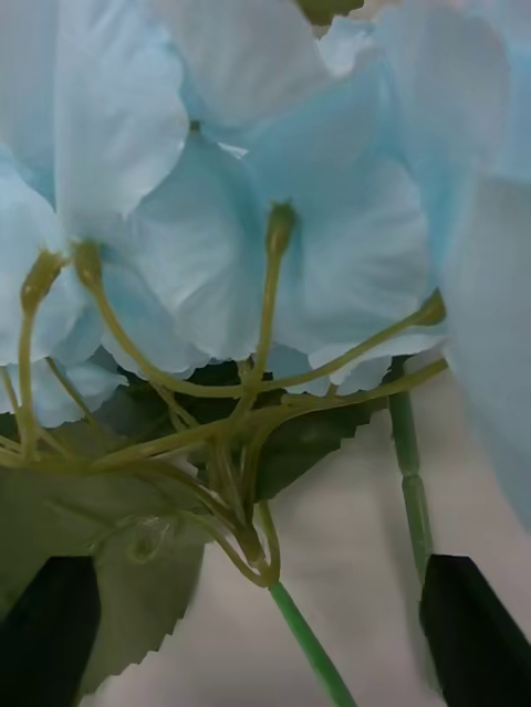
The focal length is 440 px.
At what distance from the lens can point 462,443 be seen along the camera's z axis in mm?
123

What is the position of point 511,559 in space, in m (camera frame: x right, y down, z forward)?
(0.070, 0.058, 0.121)

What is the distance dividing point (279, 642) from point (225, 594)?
0.021 m

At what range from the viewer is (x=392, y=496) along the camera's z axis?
0.124 m

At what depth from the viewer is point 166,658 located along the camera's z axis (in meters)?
0.128

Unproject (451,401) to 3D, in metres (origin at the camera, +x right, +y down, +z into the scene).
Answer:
(0.054, 0.014, 0.123)

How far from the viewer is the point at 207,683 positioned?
127mm

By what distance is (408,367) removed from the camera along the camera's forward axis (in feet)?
0.394

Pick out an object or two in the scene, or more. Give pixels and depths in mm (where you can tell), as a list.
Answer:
- pale petals [221, 178]
- green stem [311, 652]: 124 mm

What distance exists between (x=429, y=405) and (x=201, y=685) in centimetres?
10.6

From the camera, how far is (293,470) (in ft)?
0.402

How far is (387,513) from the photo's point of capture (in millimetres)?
124

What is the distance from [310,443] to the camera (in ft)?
0.393

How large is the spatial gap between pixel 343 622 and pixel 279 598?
20 mm
